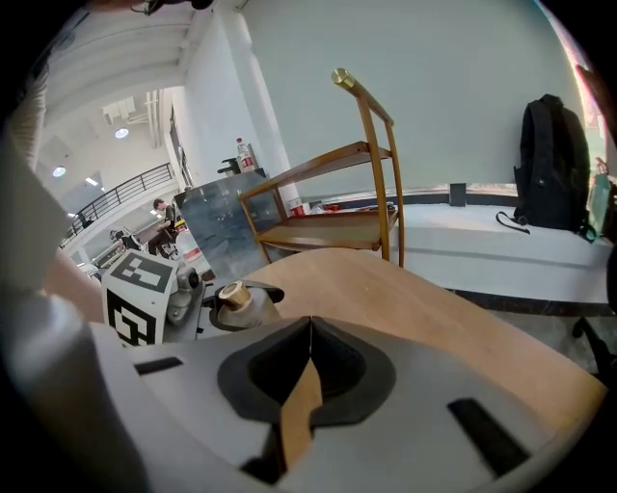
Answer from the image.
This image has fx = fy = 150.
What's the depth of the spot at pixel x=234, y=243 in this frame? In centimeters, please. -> The depth is 74.7cm.
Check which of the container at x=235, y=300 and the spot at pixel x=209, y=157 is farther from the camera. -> That would be the spot at pixel x=209, y=157.
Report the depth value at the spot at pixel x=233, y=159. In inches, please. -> Around 34.7in.
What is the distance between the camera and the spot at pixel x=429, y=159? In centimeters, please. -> Roughly 48.9cm.
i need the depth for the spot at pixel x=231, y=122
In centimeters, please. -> Maybe 82.9cm.
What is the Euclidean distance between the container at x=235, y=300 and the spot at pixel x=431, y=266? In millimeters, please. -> 715mm
